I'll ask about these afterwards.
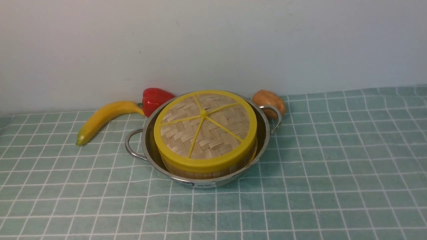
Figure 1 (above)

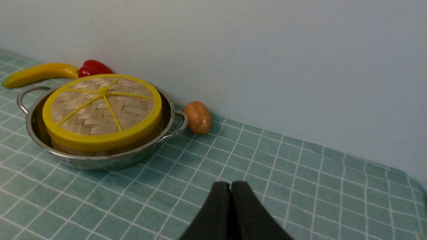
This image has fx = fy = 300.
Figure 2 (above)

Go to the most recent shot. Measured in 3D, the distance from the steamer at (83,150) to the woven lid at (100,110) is 8.7 cm.
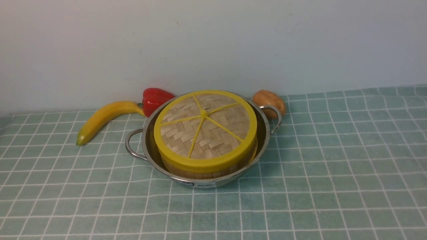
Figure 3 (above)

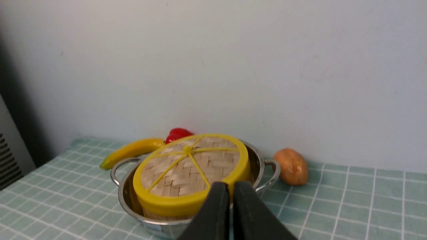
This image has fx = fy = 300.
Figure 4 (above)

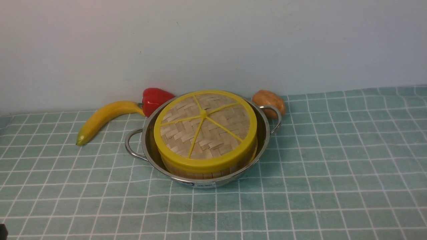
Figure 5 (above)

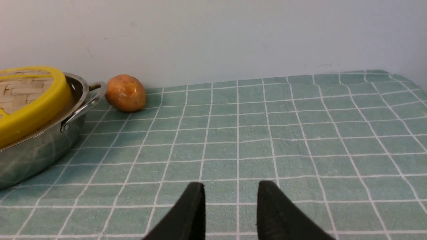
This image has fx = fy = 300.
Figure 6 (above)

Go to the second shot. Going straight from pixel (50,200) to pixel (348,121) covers 59.8 cm.
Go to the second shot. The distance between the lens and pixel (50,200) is 52.2 cm.
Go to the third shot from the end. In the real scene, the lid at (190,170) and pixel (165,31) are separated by 33.3 cm, point to point.
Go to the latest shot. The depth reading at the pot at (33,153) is 37.9 cm.
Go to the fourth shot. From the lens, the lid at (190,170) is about 54.0 cm away.
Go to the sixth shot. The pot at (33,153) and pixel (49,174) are 4.5 cm apart.
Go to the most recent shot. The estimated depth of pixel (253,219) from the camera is 31.8 cm.
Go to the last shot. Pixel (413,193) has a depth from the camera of 32.4 cm.
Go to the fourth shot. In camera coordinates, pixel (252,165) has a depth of 58.4 cm.
